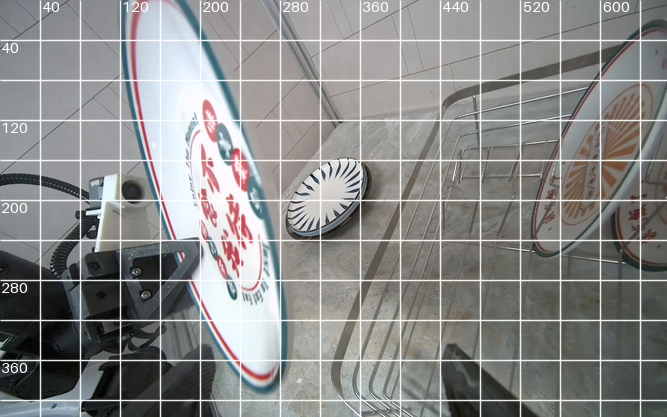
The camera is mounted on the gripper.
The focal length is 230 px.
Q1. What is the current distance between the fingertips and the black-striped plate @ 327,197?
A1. around 44.5cm

